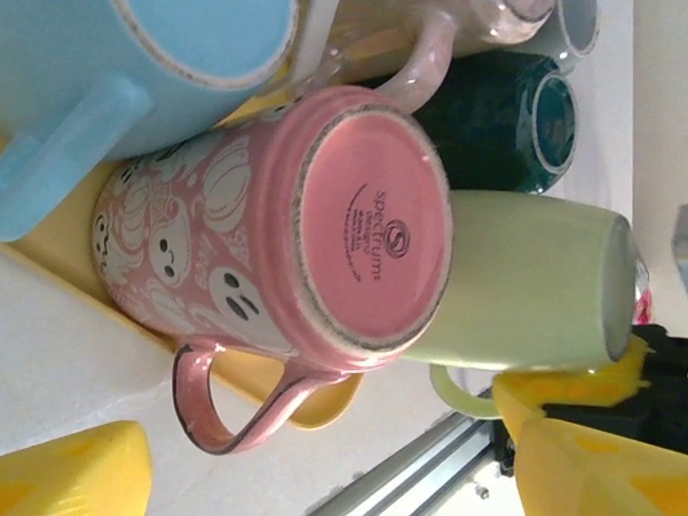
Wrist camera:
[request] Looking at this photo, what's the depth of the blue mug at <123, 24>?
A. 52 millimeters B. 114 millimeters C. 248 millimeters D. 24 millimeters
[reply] B
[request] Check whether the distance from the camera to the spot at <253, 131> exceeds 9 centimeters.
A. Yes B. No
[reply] A
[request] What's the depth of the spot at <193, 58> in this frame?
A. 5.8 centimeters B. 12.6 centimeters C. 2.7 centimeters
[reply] B
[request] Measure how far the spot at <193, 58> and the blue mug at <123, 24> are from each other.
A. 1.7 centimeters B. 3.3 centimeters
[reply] A
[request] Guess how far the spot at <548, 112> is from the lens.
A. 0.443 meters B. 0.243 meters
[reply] B
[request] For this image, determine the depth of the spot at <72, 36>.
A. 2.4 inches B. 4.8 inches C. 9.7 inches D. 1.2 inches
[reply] B
